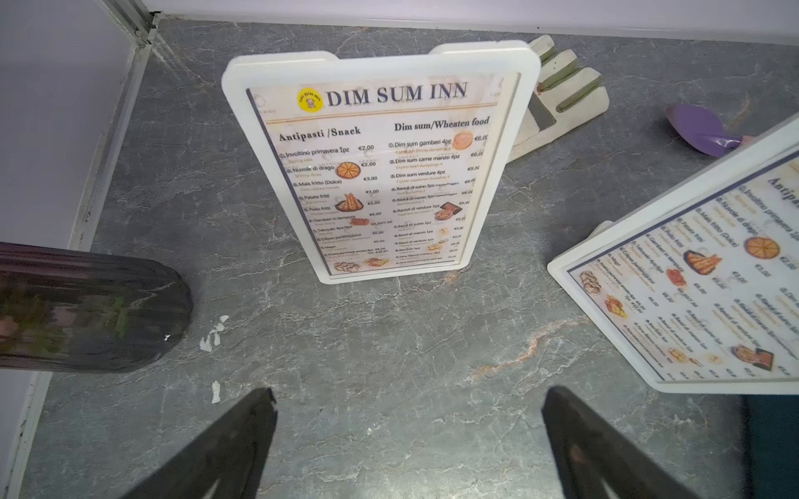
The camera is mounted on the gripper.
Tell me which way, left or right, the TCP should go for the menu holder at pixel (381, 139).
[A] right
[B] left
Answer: B
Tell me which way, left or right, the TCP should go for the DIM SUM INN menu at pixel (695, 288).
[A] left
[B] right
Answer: B
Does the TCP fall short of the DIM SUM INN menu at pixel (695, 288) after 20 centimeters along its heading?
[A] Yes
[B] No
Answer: B
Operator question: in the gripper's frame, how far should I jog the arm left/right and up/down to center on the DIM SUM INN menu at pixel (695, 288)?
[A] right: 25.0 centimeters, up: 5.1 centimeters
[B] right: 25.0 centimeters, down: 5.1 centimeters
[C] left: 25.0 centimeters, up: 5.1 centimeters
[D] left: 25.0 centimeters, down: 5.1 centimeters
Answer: B
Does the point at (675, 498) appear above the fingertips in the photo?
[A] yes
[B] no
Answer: B
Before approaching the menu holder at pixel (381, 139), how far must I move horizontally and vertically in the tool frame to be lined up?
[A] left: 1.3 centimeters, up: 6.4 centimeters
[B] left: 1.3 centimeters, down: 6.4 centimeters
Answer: A
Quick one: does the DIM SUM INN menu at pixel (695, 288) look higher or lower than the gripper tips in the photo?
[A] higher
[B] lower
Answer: A
